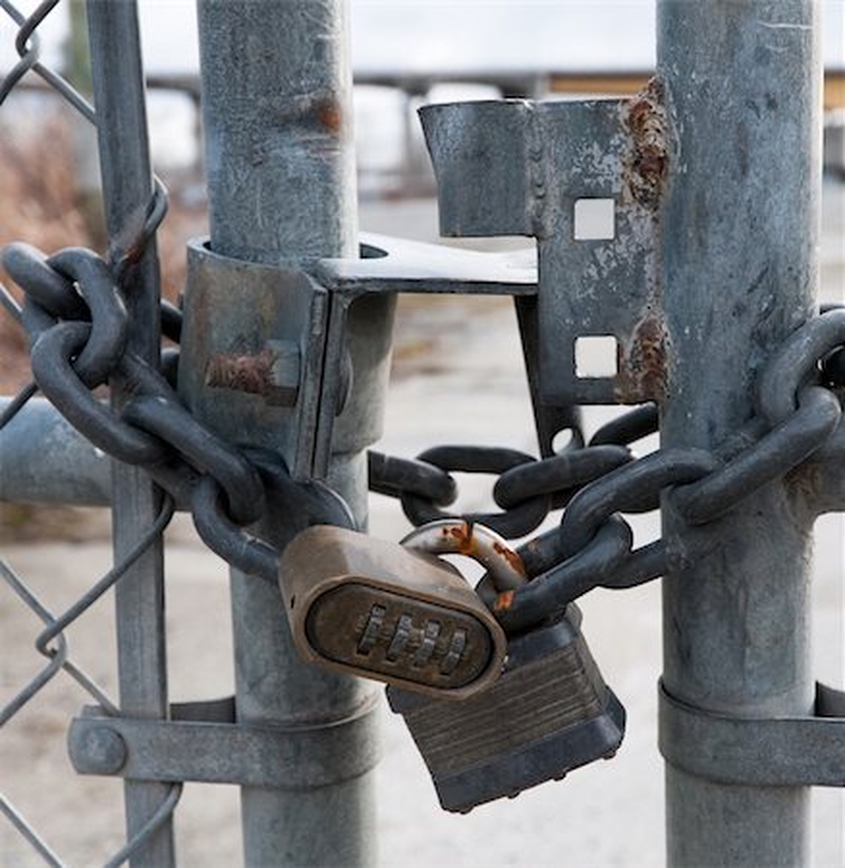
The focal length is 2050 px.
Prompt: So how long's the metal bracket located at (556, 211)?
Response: Probably 8.3cm.

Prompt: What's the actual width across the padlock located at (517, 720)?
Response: Around 5.2cm, I'd say.

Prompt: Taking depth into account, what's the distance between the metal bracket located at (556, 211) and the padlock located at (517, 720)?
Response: Estimated: 13.5cm.

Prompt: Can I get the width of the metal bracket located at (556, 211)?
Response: 5.8cm, roughly.

